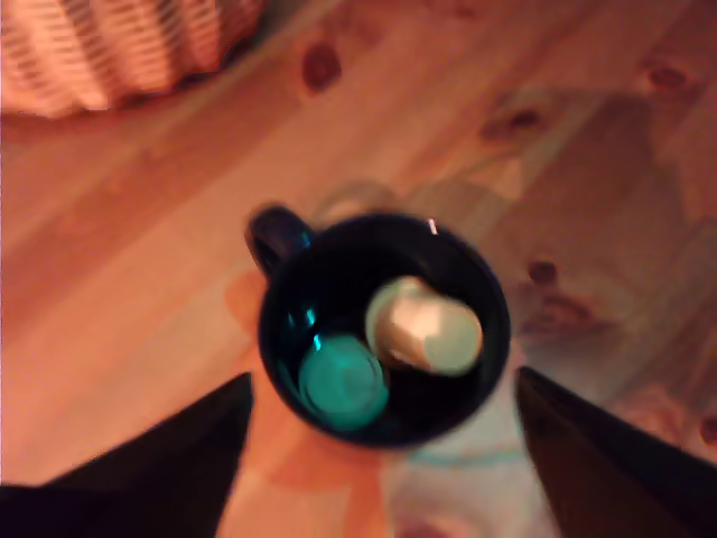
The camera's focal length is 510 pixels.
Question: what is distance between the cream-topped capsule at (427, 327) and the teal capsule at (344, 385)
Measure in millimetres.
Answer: 45 mm

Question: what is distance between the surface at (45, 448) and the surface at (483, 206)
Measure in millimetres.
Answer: 254 mm

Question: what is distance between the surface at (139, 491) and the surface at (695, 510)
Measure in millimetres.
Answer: 81 mm

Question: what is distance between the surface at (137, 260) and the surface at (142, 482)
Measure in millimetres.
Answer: 213 mm

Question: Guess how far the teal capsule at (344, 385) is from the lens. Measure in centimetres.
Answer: 20.2 cm

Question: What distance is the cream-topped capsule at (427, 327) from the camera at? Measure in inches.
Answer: 7.1 in

